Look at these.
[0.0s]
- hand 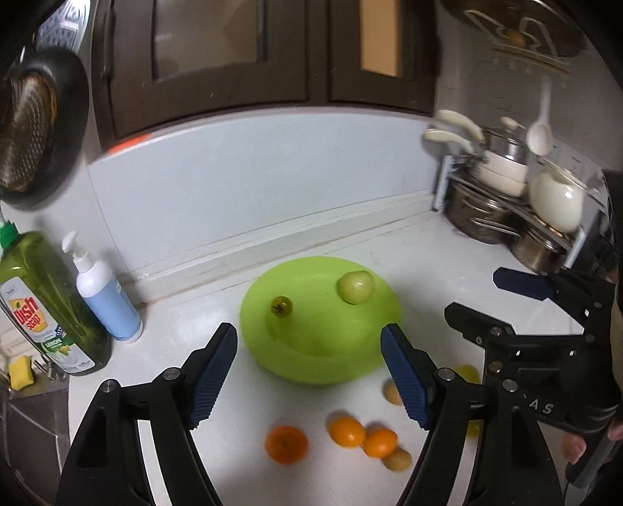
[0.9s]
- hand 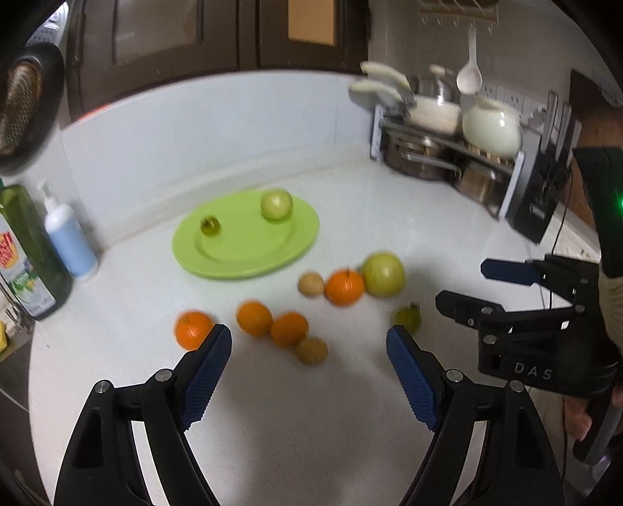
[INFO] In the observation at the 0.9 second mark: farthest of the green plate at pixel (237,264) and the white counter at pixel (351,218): The white counter
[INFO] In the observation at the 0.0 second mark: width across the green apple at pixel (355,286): 5.4 centimetres
